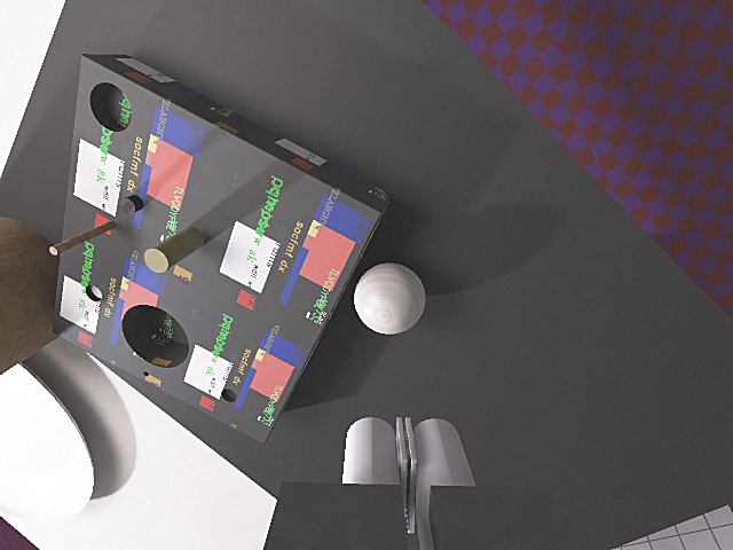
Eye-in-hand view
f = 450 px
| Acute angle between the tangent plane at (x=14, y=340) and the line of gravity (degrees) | 0 |
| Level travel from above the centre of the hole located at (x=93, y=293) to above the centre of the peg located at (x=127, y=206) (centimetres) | 8 |
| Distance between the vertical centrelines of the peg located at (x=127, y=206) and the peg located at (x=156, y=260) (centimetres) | 4 |
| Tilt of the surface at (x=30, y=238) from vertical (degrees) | 0 |
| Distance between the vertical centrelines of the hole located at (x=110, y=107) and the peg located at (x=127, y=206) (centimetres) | 5 |
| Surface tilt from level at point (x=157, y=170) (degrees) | 0 |
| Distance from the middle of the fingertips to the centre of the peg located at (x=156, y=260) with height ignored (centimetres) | 15 |
